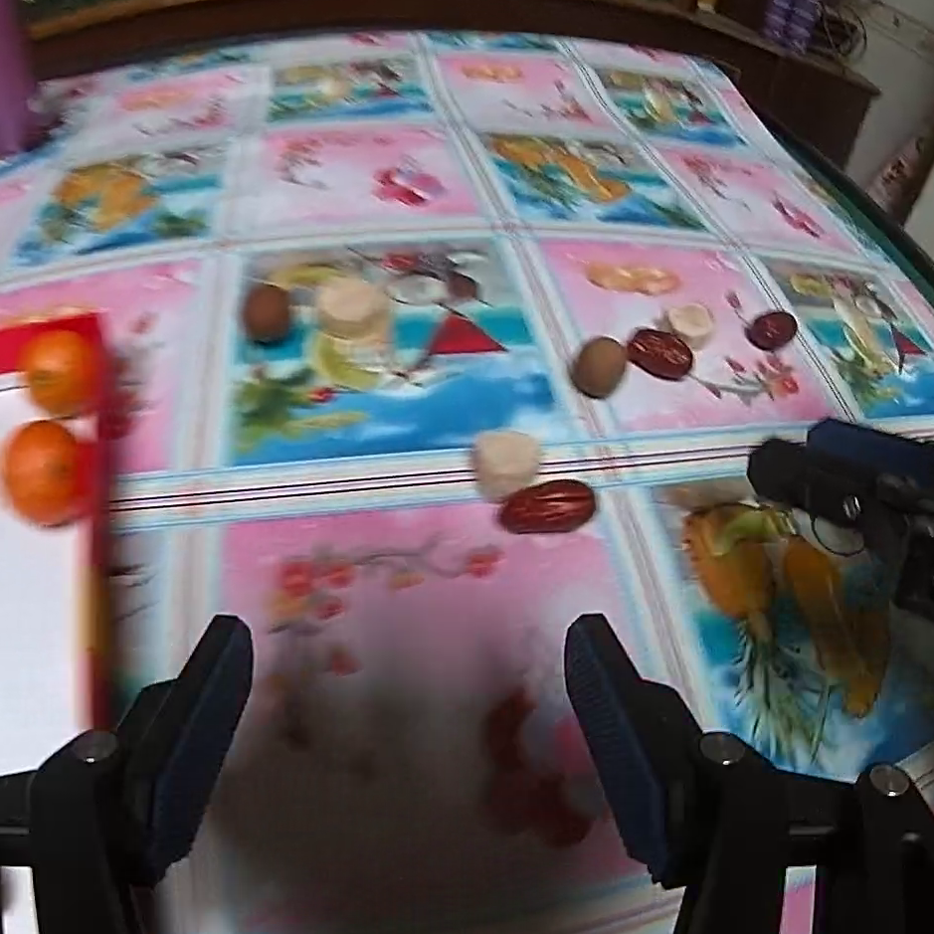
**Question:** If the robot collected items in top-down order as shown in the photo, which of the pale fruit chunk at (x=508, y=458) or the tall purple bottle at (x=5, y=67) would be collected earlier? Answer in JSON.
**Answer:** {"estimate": "the tall purple bottle"}

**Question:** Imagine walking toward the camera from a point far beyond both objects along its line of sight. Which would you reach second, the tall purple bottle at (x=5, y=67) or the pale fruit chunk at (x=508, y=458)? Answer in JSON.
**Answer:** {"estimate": "the pale fruit chunk"}

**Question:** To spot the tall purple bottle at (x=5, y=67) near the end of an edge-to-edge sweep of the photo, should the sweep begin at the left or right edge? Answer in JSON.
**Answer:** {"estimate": "right"}

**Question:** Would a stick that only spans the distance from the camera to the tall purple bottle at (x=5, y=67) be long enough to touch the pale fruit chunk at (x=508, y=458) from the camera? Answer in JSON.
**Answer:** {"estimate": "yes"}

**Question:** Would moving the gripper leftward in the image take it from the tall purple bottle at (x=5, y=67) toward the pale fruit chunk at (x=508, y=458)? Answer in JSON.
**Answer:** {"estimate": "no"}

